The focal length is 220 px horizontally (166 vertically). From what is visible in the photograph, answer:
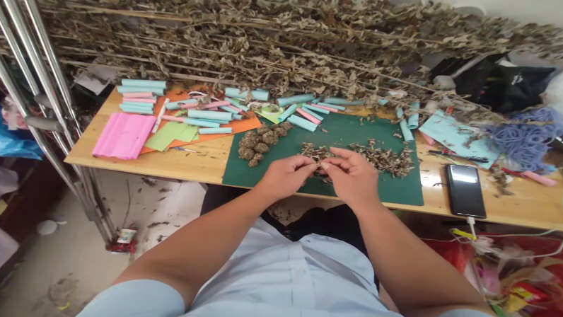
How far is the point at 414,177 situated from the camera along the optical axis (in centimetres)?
54.2

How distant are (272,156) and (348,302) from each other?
1.189 ft

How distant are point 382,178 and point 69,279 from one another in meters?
1.387

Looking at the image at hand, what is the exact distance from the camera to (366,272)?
474 mm

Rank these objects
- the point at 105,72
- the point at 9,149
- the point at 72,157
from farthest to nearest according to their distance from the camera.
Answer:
the point at 9,149, the point at 105,72, the point at 72,157

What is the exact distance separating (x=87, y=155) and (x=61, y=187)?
2.714ft

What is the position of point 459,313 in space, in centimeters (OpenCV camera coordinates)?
(21.6, 25.1, 26.6)

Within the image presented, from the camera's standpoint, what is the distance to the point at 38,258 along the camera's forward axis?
879 mm

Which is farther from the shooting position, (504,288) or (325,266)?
(504,288)

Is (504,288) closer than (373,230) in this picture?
No

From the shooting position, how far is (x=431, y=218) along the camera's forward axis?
1.327 metres

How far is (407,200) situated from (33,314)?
1536 mm

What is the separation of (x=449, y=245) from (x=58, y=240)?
162.3 cm

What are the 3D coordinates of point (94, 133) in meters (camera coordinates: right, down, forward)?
(-0.420, -0.072, 0.483)

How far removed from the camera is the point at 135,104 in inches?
20.61

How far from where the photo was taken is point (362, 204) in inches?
15.39

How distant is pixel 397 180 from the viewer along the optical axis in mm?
532

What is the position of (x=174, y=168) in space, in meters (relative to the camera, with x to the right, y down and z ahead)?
(-0.232, 0.029, 0.467)

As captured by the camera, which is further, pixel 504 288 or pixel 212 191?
pixel 504 288

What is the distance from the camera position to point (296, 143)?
541 millimetres

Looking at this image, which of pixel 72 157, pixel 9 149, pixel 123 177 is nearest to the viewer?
pixel 72 157

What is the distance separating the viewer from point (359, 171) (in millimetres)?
394

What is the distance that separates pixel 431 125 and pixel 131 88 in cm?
74.4
